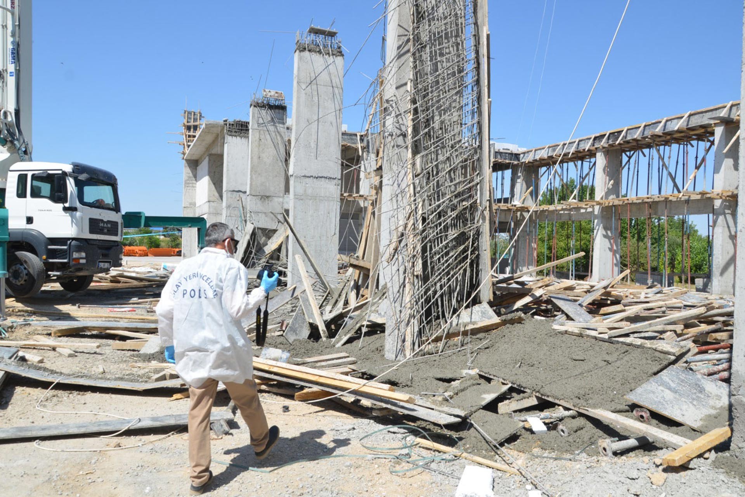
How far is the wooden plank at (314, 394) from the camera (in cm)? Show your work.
Edge pixels: (294, 398), (335, 393)
Physical size ≈ 39.3 cm
Size in the image = √((335 - 294)² + (398 - 393)²) = 41 px
Focal length ≈ 550 px
Distance = focal length · physical size / size in the image = 550 · 39.3 / 41 = 527.2 cm
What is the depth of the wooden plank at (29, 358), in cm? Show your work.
Edge pixels: (17, 355), (43, 361)
Physical size ≈ 32.2 cm
Size in the image = √((43 - 17)² + (361 - 355)²) = 27 px
Distance = focal length · physical size / size in the image = 550 · 32.2 / 27 = 655.9 cm
